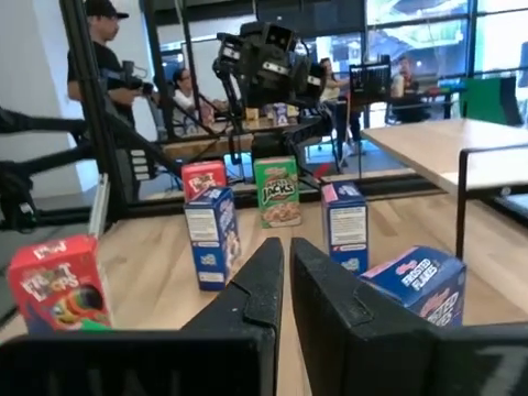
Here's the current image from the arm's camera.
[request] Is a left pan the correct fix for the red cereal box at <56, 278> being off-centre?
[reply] yes
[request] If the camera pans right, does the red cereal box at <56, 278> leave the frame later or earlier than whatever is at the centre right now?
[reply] earlier
